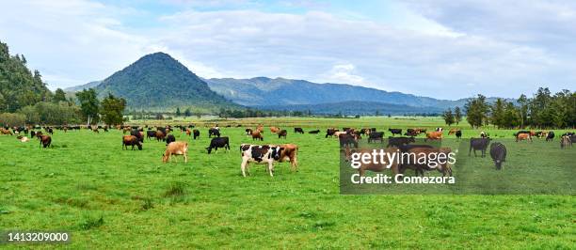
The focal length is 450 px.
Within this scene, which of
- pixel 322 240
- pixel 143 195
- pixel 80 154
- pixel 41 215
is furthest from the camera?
pixel 80 154

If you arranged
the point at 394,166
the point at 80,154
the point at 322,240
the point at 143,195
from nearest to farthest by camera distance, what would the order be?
the point at 322,240 → the point at 143,195 → the point at 394,166 → the point at 80,154

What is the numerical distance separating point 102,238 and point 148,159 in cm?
1951

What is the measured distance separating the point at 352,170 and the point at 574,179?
11.5 metres

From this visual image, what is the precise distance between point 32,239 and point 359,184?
1359 centimetres

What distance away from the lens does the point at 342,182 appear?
70.9 feet

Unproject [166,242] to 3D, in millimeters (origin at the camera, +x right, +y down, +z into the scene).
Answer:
(-3222, 3098, 11992)

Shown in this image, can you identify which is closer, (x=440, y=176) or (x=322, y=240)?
(x=322, y=240)

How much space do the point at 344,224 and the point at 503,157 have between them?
18.9 m

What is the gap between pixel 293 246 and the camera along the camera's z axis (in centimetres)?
1153

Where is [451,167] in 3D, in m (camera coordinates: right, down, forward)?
(8.83, 2.32, 24.53)

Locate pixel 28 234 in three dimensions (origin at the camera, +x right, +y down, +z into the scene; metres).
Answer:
(-7.07, 2.99, 12.37)

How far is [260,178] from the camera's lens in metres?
22.7

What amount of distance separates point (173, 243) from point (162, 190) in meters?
7.74

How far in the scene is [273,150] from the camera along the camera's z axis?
24.1 metres

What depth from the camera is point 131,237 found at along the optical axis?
1248cm

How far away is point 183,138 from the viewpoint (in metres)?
59.2

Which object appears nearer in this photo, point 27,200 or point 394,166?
point 27,200

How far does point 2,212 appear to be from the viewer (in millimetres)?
14664

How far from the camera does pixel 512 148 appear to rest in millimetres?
44500

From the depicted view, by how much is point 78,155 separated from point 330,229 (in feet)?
86.2

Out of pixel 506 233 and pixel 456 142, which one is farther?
pixel 456 142

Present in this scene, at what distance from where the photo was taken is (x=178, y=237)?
1245 cm
